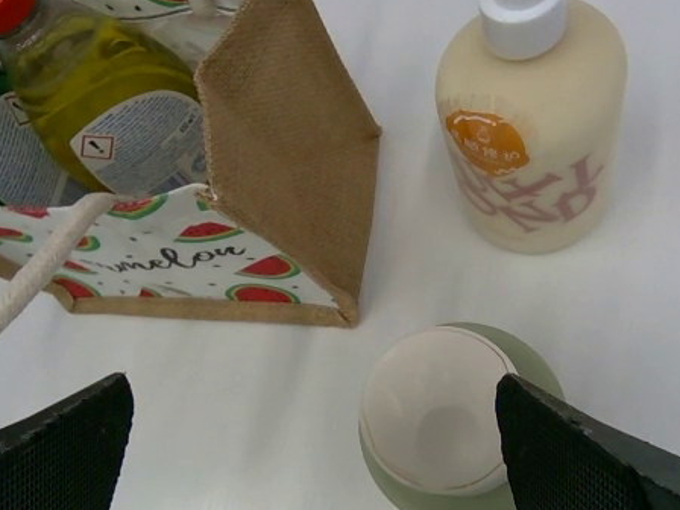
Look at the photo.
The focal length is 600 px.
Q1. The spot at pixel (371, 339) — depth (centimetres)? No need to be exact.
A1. 34 centimetres

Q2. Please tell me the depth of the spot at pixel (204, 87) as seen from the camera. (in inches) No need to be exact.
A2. 10 inches

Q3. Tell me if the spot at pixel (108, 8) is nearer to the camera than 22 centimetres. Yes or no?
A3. No

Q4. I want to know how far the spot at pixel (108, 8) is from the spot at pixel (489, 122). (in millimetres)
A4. 212 millimetres

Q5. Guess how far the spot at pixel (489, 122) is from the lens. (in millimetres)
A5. 237 millimetres

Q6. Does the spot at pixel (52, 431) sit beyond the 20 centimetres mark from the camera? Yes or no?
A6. No

